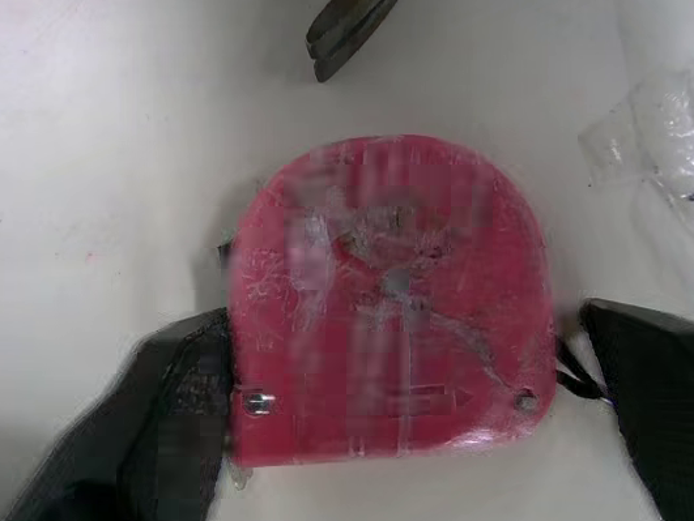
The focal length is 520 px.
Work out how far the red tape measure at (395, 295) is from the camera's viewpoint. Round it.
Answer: The camera is 3 inches from the red tape measure at (395, 295).
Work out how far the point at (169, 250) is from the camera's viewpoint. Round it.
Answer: The camera is 4 inches from the point at (169, 250).
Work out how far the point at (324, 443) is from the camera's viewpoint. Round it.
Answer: The camera is 3 inches from the point at (324, 443).
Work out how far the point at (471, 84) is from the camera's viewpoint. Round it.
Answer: The camera is 4 inches from the point at (471, 84).
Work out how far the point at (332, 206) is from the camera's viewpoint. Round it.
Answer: The camera is 4 inches from the point at (332, 206).
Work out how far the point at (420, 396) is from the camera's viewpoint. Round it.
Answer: The camera is 3 inches from the point at (420, 396).
